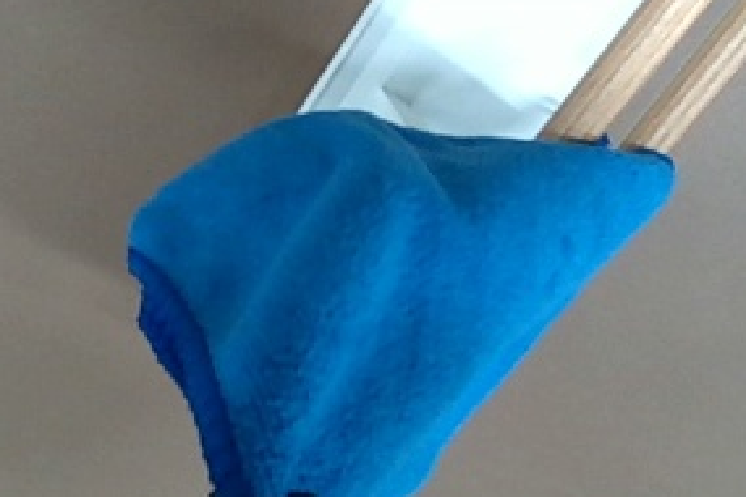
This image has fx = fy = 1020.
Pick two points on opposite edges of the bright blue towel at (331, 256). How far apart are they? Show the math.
Physical span ~ 6.5 cm
Edges: (213, 155), (489, 391)
Apparent span = sqrt((489 - 213)**2 + (391 - 155)**2) = 363 px
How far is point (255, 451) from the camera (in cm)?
14.1
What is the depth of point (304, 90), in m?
0.411
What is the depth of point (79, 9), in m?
0.384
